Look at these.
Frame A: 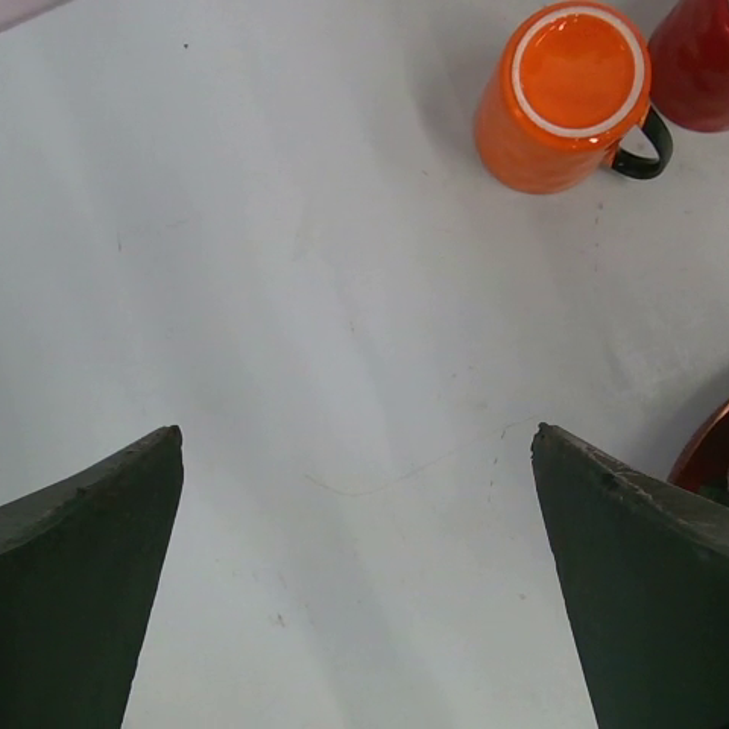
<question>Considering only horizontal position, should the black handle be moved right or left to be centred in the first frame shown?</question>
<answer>left</answer>
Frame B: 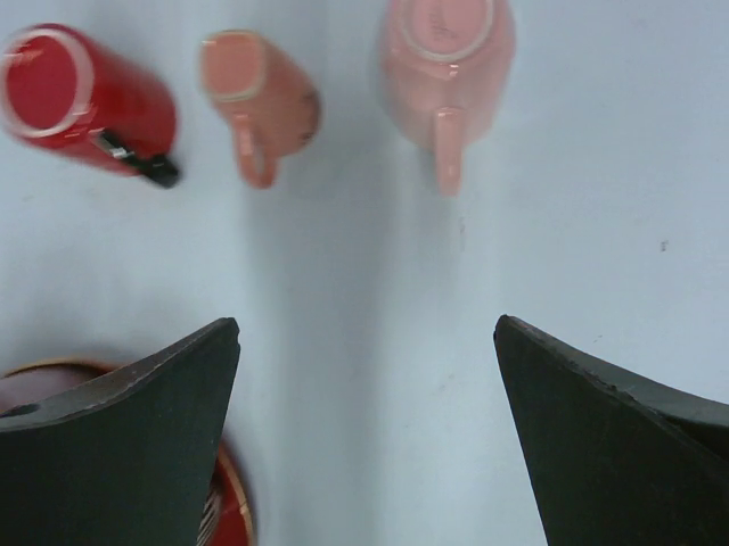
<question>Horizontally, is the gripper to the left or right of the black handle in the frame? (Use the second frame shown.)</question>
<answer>right</answer>
